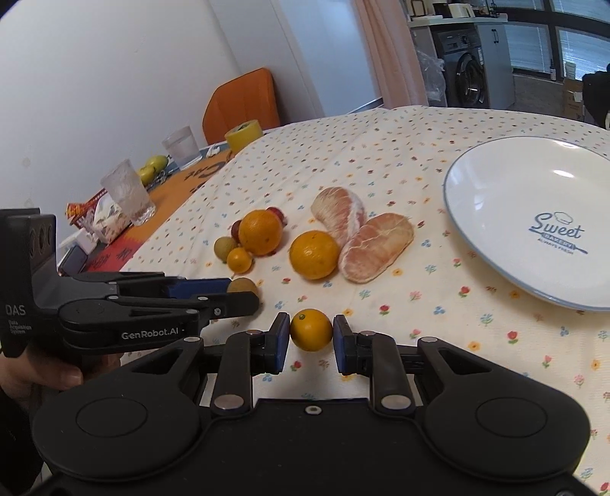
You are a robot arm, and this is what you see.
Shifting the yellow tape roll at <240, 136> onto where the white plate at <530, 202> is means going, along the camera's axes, 348 millimeters to the right, 200 millimeters down and 356 millimeters back.
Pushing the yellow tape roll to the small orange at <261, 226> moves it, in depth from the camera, closer
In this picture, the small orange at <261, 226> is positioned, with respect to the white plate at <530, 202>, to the left.
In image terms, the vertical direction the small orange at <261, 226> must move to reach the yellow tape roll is up.
